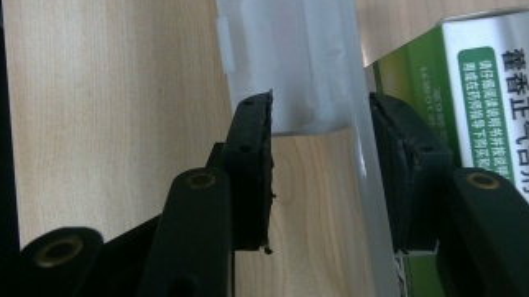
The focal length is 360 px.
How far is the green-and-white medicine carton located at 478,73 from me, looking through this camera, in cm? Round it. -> Depth: 8 centimetres.
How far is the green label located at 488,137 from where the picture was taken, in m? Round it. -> 0.08 metres.
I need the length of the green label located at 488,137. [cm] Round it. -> Around 3 centimetres long.
